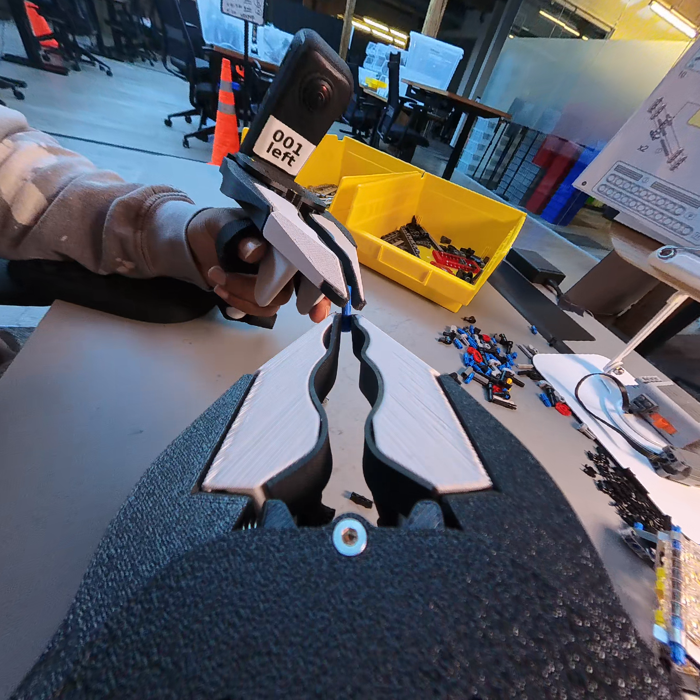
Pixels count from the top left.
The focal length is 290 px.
1. Is the spot at x=86, y=4 at a shallower depth than the spot at x=126, y=192?
no
2. which is deeper the spot at x=111, y=116 or the spot at x=621, y=81
The spot at x=621, y=81, I'd say.
3. Is it the spot at x=541, y=453 or the spot at x=173, y=131 that's farther from the camera?
I think the spot at x=173, y=131.
4. Compute the depth of the spot at x=265, y=328 in camera coordinates.
About 1.0 feet from the camera.
